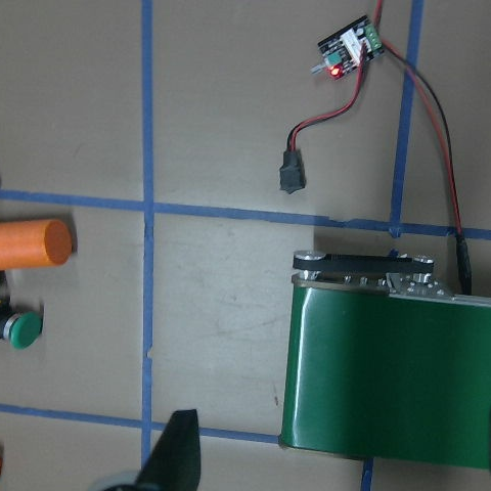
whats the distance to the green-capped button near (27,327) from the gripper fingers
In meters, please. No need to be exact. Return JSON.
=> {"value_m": 0.43}
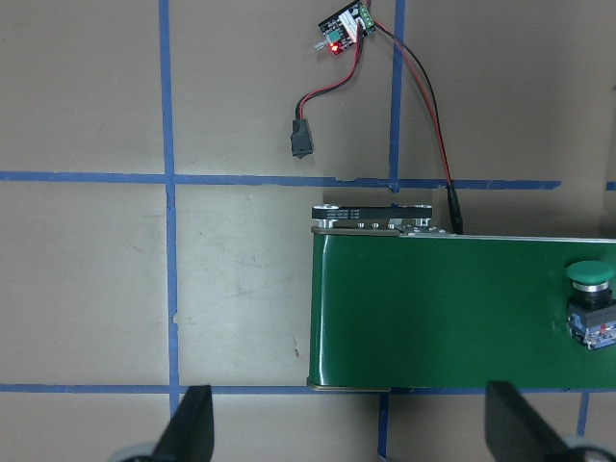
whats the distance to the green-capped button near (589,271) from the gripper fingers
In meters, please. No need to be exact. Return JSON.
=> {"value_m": 0.36}
